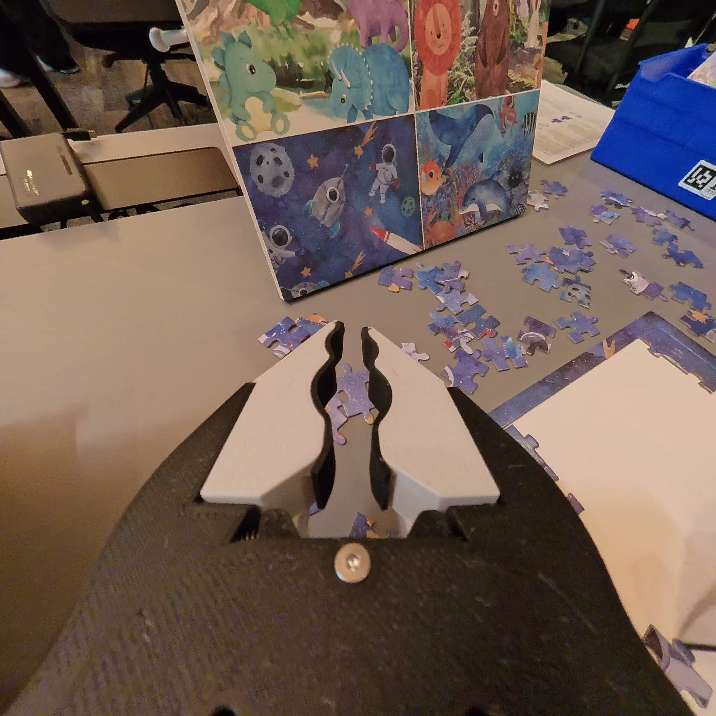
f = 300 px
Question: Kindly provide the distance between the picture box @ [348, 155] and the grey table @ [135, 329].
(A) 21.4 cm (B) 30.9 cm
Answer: (A)

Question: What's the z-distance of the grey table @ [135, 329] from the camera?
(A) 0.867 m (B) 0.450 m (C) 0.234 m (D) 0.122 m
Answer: (C)

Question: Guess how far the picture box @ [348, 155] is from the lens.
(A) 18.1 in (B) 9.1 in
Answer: (B)

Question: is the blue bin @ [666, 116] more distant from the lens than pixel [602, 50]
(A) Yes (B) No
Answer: (B)

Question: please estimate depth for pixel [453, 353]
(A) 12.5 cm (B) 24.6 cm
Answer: (B)

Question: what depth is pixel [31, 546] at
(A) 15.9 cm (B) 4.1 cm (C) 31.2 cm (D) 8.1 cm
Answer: (A)

